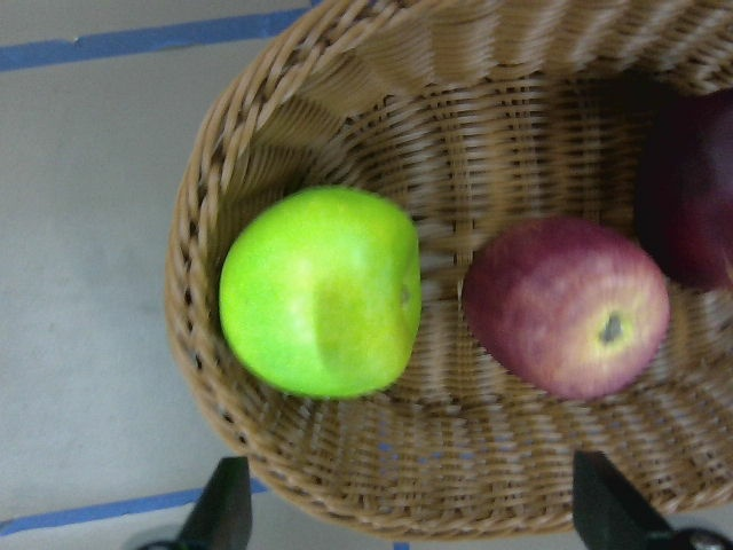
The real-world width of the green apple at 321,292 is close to 0.08 meters.
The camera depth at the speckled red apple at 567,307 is 0.21 meters.
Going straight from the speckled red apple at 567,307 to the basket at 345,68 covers 0.12 meters.
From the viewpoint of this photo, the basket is 0.19 meters away.
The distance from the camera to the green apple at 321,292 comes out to 0.19 meters.
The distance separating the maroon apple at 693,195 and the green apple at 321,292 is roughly 0.15 meters.
